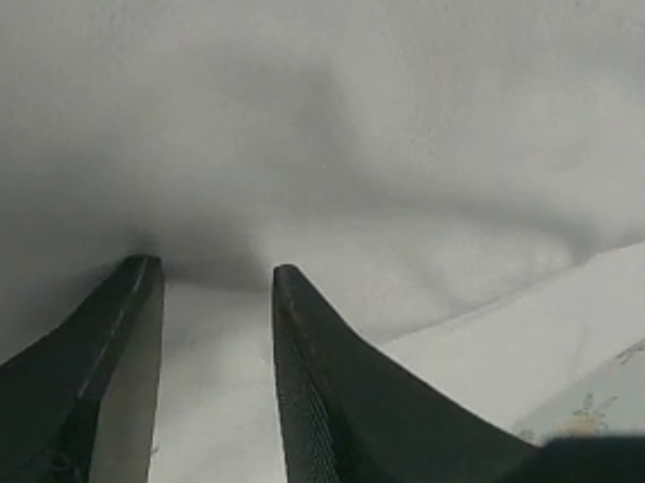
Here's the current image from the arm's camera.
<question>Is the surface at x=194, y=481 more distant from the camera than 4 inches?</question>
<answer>yes</answer>
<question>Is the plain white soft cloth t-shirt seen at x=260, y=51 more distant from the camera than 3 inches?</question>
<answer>yes</answer>
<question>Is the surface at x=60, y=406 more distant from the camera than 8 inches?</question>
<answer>no</answer>
